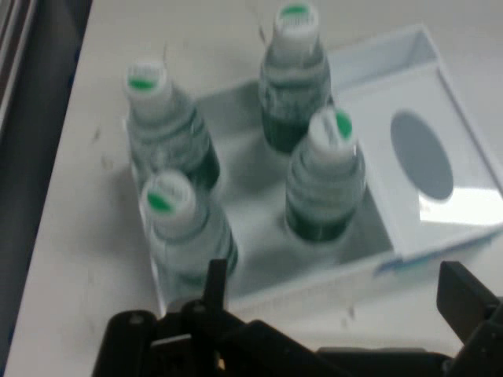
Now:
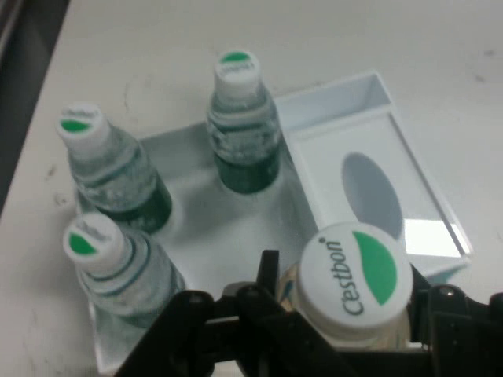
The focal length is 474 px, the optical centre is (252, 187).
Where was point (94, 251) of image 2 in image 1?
[170, 210]
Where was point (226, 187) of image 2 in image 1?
[272, 148]
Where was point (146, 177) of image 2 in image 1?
[202, 137]
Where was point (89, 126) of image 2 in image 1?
[155, 83]
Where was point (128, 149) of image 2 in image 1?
[187, 108]
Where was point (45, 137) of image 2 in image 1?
[88, 101]
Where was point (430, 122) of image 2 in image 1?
[474, 78]
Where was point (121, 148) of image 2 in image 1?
[180, 109]
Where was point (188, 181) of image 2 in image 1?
[231, 143]
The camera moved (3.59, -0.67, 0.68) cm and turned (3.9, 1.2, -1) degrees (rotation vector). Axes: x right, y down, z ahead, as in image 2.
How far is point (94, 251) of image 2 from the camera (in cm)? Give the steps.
Same point in image 1: (170, 210)
Lens distortion: small
Corrected for the turn = (170, 210) rotated by (-3.9, -1.2, 1) degrees = (159, 241)
Parallax in x = 159 − 94 = 65 px
Pixels from centre = 159 − 252 = -93 px
Depth = (focal length × move right − pixels from centre × move ahead) / parallax = (474 × 3.59 − (-93) × 0.68) / 65 = (1701.66 − (-63.24)) / 65 = 1764.9 / 65 = 27.2 cm
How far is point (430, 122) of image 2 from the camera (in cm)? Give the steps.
Same point in image 1: (474, 78)
Lens distortion: small
Corrected for the turn = (474, 78) rotated by (-3.9, -1.2, 1) degrees = (461, 116)
Parallax in x = 461 − 430 = 31 px
Pixels from centre = 461 − 252 = 209 px
Depth = (focal length × move right − pixels from centre × move ahead) / parallax = (474 × 3.59 − 209 × 0.68) / 31 = (1701.66 − 142.12) / 31 = 1559.54 / 31 = 50.3 cm
